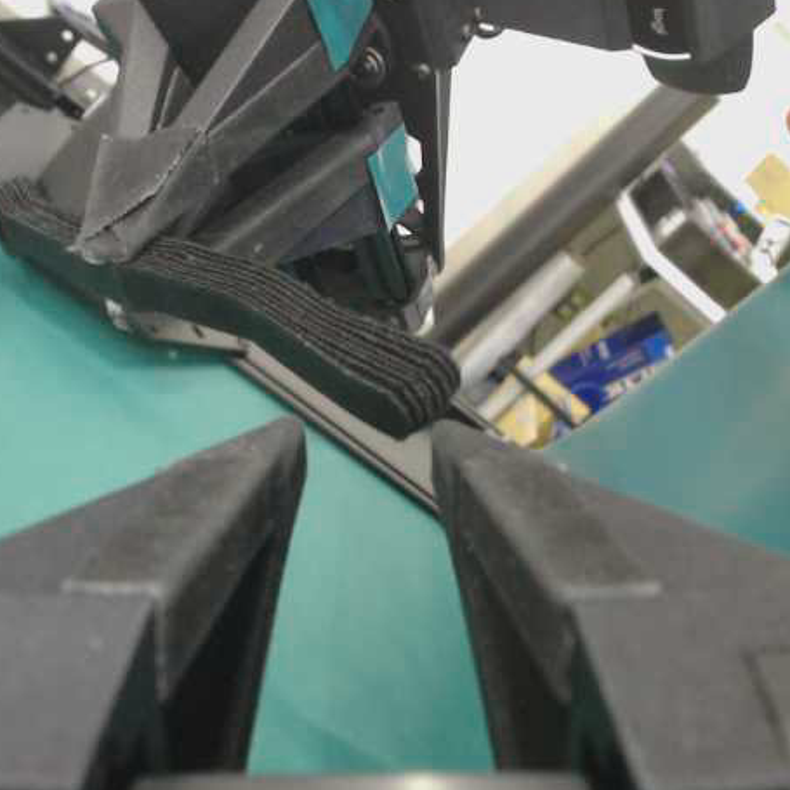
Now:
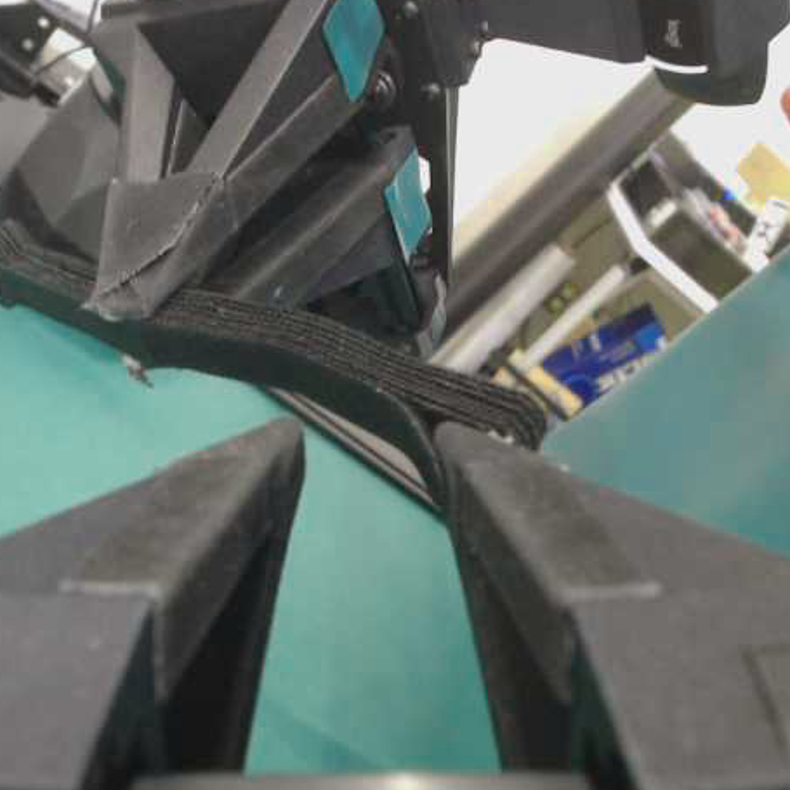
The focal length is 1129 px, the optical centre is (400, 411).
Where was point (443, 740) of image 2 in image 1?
[445, 740]
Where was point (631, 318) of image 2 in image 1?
[640, 326]
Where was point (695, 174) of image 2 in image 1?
[705, 184]
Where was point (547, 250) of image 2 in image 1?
[557, 258]
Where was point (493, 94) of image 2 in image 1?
[506, 102]
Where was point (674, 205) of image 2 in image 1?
[684, 215]
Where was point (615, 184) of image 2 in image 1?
[625, 193]
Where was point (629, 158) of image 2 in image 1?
[640, 167]
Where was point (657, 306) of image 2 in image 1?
[665, 315]
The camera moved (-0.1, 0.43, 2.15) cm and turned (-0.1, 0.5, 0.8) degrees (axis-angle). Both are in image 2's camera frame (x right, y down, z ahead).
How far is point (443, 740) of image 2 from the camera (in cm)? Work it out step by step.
Same point in image 1: (445, 740)
Lens distortion: small
Without the rotation = (445, 740) rotated by (0.1, -0.5, -0.8) degrees = (440, 737)
Shift in x = 440 − 443 = -3 px, too small to triangulate
Depth ≈ 61.7 cm
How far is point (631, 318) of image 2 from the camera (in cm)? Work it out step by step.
Same point in image 1: (640, 326)
Lens distortion: small
Without the rotation = (640, 326) rotated by (0.1, -0.5, -0.8) degrees = (629, 321)
Shift in y = 321 − 318 = 3 px, too small to triangulate
Depth ≈ 275.3 cm
